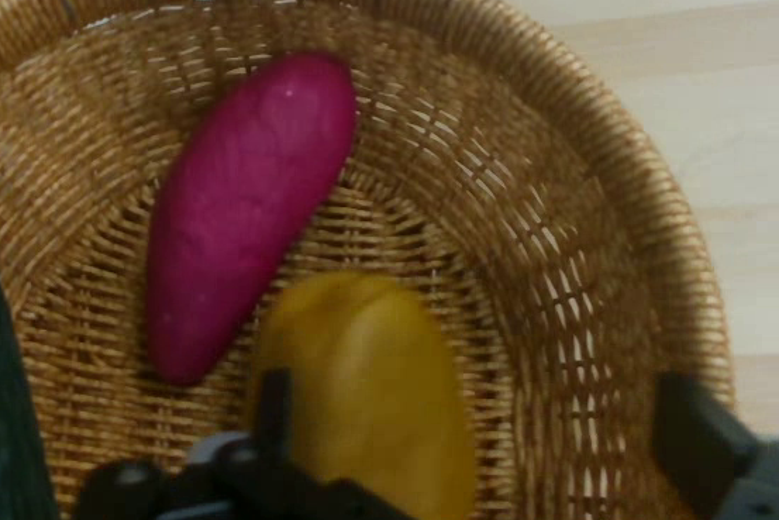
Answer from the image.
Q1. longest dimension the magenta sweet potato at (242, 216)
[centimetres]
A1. 10.4 centimetres

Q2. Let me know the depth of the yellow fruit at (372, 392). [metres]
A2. 0.217 metres

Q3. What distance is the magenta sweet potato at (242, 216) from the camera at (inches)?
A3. 9.8 inches

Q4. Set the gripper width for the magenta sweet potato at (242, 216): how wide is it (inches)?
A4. 1.7 inches

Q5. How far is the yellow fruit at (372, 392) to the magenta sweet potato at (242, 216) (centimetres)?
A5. 6.6 centimetres

